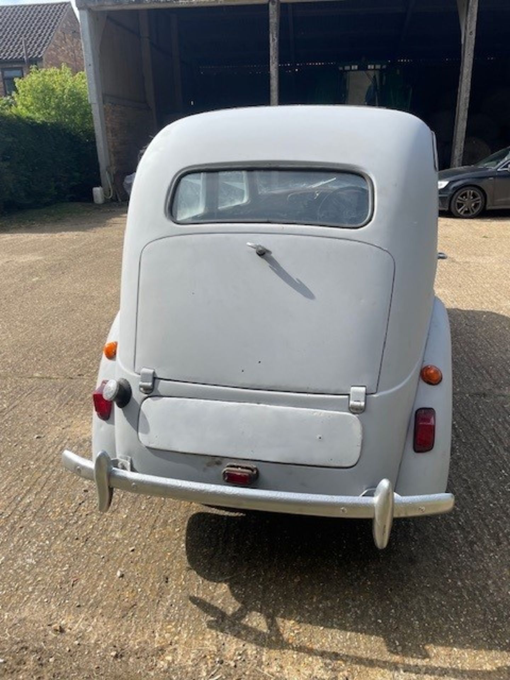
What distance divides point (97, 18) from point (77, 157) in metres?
3.64

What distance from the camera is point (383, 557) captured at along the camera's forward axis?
2789mm

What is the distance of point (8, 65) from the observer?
29.7m

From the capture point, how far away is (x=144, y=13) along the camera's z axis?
740 inches

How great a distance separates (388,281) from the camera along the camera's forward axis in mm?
2482

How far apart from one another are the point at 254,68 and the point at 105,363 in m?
27.3

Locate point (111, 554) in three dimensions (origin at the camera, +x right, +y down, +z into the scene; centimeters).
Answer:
(-72, 107, 280)

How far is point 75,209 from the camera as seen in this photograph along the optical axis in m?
14.9

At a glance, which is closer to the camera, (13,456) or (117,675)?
(117,675)

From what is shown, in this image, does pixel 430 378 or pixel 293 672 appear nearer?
pixel 293 672

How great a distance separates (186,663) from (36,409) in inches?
101

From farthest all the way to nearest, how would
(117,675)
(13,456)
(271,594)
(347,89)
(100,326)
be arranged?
(347,89) → (100,326) → (13,456) → (271,594) → (117,675)

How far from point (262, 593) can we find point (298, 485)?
599 mm

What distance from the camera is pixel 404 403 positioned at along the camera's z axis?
2.48m

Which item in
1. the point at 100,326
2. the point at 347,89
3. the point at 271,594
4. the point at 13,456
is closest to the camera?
the point at 271,594

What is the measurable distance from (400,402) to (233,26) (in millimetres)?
22596

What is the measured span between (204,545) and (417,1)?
21330 mm

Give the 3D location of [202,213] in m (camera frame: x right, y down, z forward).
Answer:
(-0.26, -0.63, 2.79)

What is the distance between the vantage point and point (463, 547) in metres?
2.80

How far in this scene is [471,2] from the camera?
14469mm

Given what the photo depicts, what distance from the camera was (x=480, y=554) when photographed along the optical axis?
2746 millimetres

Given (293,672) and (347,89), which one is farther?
(347,89)

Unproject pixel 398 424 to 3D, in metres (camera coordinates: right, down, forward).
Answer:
(0.63, 0.37, 2.46)
